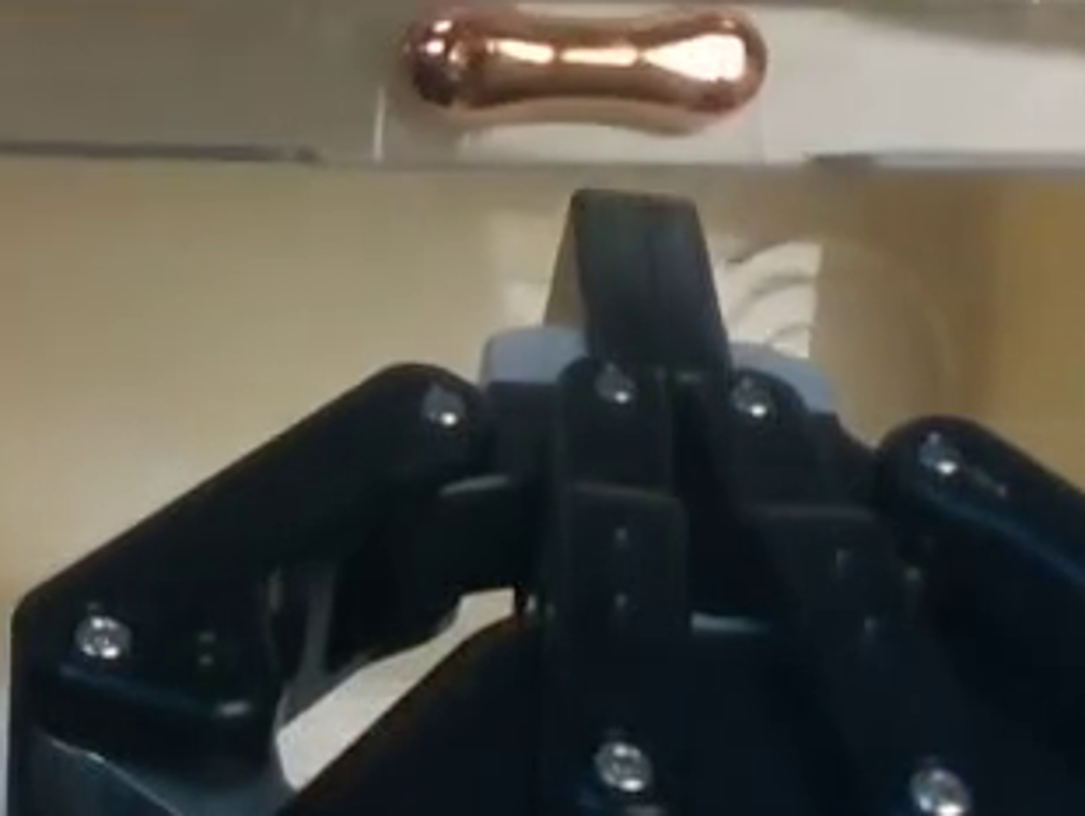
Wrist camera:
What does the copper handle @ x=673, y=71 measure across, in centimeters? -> 1.2
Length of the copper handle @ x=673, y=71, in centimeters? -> 4.4
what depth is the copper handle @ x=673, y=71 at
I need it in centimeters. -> 26.1
